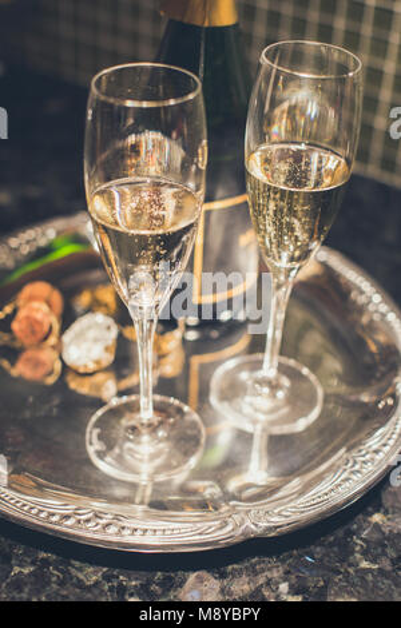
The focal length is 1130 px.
How far is the bottle label at pixel (223,251) from me, looking through this camera? Answer in mm. Answer: 695 mm
How far is the second champagne flute at pixel (145,247) from me, looking through this camera? Answer in mm. Answer: 563 mm
How far is the glass rim at pixel (142,100) from me, looking through this camera? Answer in mm. Answer: 567 mm
How far is the glass foot base at pixel (145,440) from me, looking through this camera? Answer in mm. Answer: 652 mm
How far is the glass stem at pixel (145,357) from me, looking through this camera? Answer in mm. Answer: 634 mm
What does the glass foot base at pixel (145,440) measure across? Answer in mm. Answer: 67 mm
